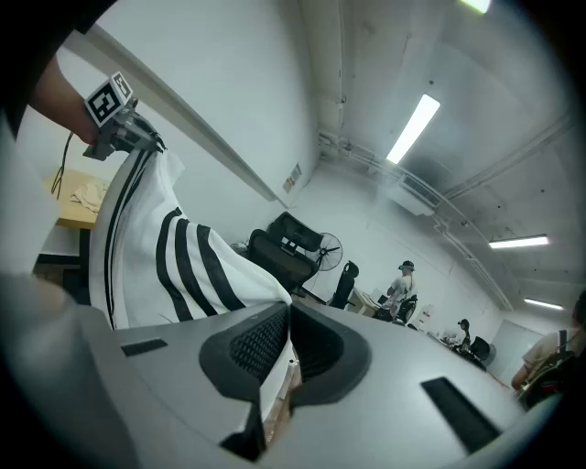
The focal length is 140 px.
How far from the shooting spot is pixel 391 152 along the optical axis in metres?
1.642

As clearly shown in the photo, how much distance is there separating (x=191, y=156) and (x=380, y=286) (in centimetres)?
404.0

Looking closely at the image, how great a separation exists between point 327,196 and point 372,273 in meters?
2.126

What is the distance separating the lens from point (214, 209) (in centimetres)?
172.2

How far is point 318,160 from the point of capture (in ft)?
10.950

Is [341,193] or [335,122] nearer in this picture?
[335,122]

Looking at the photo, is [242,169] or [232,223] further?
[232,223]

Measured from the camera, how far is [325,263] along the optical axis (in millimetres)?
2858

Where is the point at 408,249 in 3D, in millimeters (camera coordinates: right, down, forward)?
(2804, 416, 2745)

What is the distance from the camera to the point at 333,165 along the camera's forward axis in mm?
3343

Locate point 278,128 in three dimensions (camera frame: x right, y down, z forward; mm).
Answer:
(-176, -1390, 1606)

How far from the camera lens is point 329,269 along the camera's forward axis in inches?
111.34

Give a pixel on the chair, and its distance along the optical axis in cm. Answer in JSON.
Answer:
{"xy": [280, 250], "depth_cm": 91.7}

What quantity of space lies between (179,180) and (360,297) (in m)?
3.184

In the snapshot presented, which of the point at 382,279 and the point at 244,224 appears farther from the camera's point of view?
the point at 382,279

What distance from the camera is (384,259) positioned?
2861 mm

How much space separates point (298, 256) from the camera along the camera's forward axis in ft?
3.015

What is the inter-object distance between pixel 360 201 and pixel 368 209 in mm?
266
